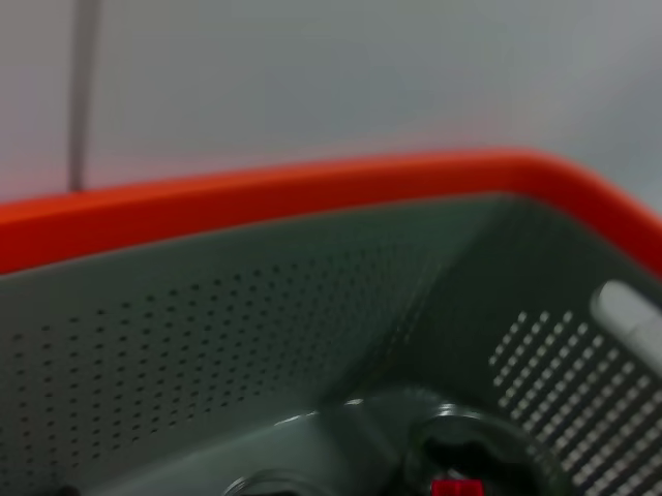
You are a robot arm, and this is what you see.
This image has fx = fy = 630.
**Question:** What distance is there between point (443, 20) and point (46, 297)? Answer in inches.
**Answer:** Around 7.5 in, point to point.

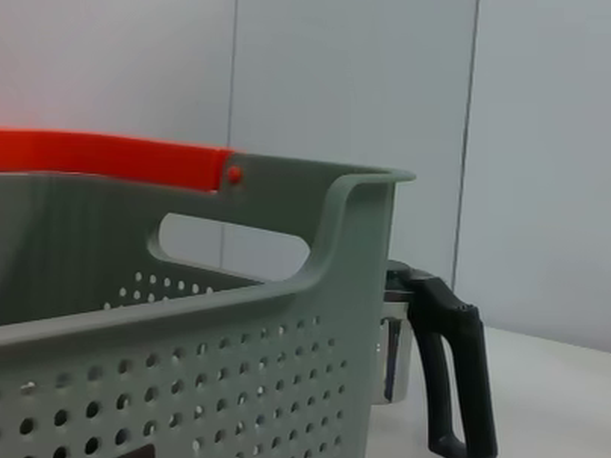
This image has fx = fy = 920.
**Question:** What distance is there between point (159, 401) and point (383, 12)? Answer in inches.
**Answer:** Around 23.2 in, point to point.

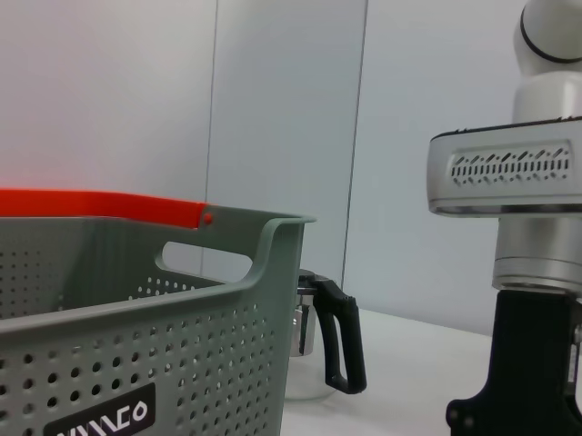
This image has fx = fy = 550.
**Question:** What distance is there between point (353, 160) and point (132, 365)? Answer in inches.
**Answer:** Around 29.8 in, point to point.

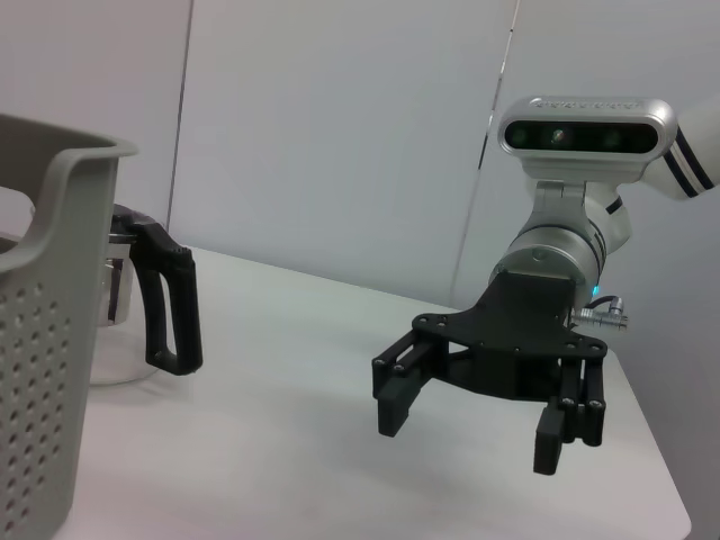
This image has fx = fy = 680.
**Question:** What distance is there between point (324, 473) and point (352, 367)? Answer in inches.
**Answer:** Around 7.2 in, point to point.

